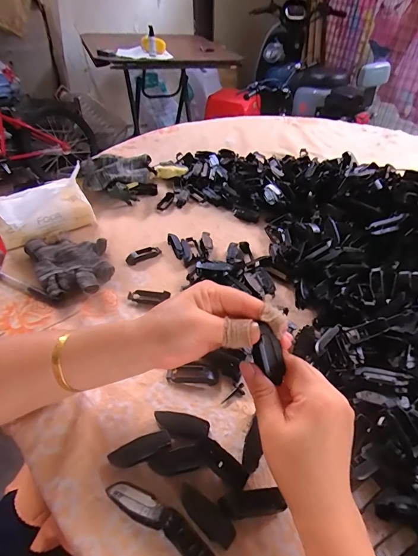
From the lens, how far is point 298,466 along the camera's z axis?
0.741 feet

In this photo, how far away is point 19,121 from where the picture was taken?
1.591m

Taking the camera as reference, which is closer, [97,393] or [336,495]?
[336,495]

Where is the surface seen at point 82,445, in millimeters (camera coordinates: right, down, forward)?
(-118, 157, 311)

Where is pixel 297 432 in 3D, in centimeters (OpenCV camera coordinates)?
(6.2, 10.8, 23.3)

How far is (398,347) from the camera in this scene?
1.217 feet

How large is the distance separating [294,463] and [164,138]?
81.1 centimetres

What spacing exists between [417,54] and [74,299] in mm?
2671

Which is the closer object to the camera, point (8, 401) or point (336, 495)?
point (336, 495)

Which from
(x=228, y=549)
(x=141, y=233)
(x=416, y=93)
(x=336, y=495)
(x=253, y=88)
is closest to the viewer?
(x=336, y=495)

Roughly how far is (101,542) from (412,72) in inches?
110.83

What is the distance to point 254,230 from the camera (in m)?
0.577

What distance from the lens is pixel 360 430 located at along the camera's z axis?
1.040 ft

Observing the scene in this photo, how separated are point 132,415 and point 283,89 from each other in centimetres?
208.1

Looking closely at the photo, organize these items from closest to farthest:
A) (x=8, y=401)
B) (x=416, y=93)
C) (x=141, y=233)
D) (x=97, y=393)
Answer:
(x=8, y=401) < (x=97, y=393) < (x=141, y=233) < (x=416, y=93)

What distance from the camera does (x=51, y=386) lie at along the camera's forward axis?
1.003 feet

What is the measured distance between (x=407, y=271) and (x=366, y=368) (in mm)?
152

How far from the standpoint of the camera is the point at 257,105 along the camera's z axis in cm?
211.1

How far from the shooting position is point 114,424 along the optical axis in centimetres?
32.9

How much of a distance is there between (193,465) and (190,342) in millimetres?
122

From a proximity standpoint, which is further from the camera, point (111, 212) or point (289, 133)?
point (289, 133)

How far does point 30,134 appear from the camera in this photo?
1.670m

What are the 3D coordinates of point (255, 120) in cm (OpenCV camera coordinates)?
(13.3, -45.9, 96.5)
